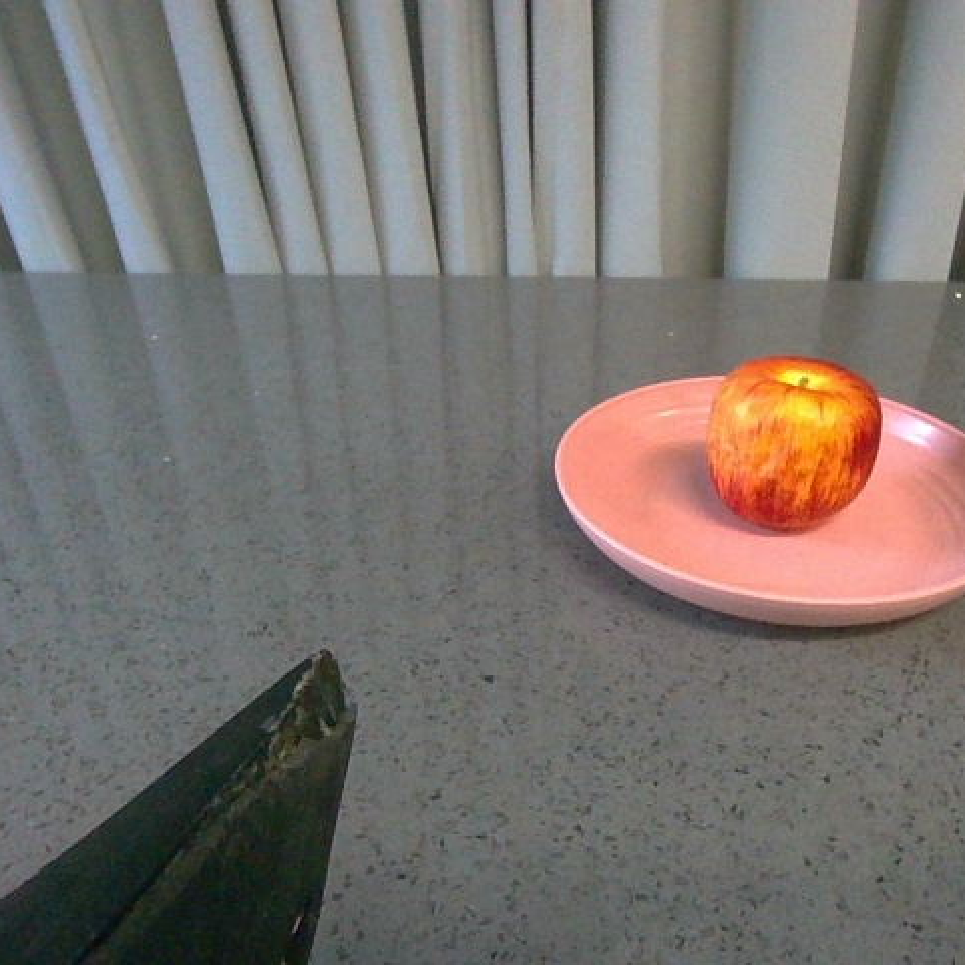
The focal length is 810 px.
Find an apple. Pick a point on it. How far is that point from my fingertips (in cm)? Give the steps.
Where the fingertips would meet: at (662, 663), depth: about 10.2 cm
Apple: at (795, 441), depth: about 30.1 cm
Forward = object depth - fingertip depth = 30.1 - 10.2 = 19.9 cm
Right of the fingertips: about 6.7 cm
Down from the fingertips: about -4.1 cm
Total distance = sqrt(forward^2 + right^2 + down^2) = sqrt(19.9^2 + 6.7^2 + (-4.1)^2) = 21.4 cm
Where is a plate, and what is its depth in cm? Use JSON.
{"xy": [636, 503], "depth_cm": 35.5}
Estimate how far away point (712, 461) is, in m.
0.334
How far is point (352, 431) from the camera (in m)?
0.438
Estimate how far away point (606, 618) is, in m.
0.295
